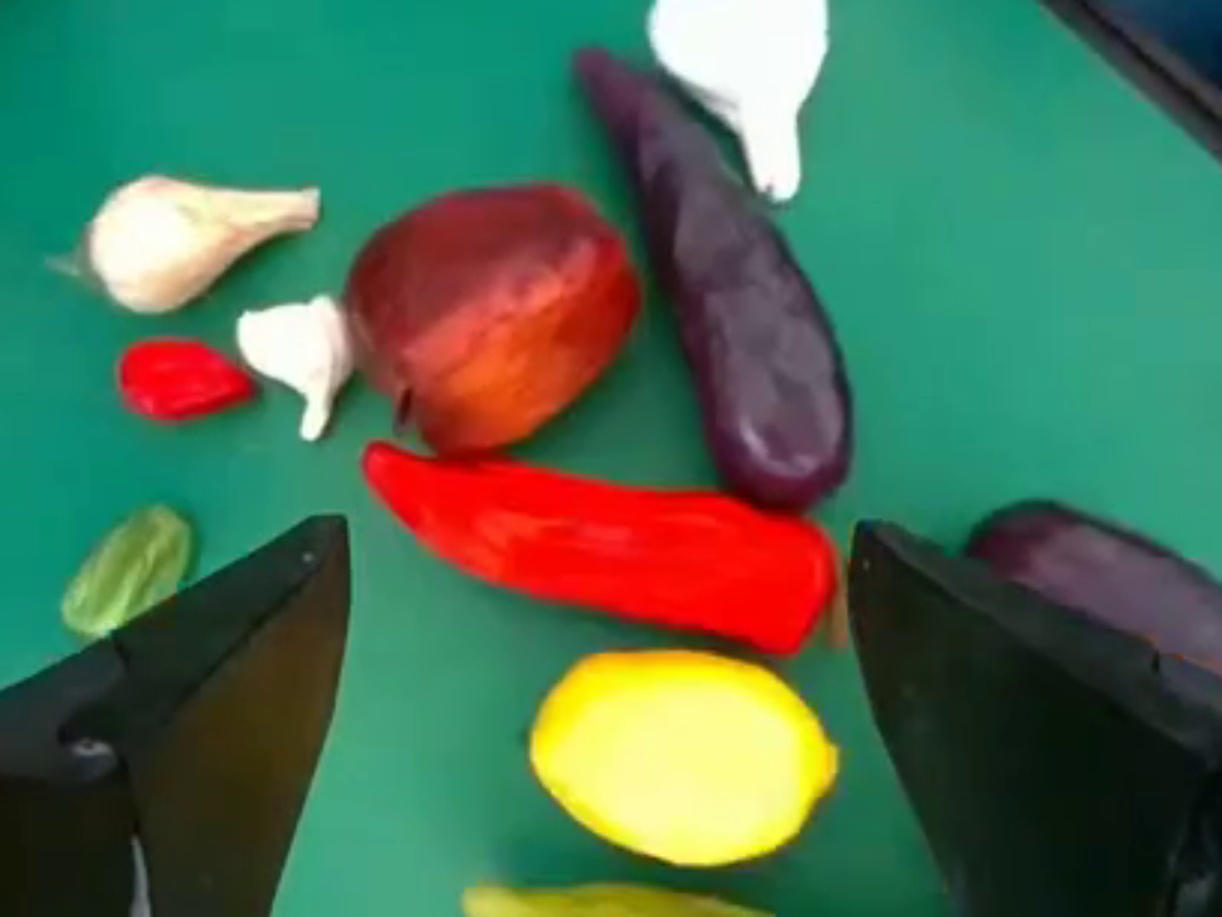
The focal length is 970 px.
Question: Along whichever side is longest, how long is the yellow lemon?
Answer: Roughly 3 in.

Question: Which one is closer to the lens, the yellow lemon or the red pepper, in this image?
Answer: The yellow lemon.

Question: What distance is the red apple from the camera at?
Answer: Roughly 9 in.

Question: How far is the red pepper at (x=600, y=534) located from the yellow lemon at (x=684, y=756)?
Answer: Roughly 2 in.

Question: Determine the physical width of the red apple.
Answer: Roughly 3 in.

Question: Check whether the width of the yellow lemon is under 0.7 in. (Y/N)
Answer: N.

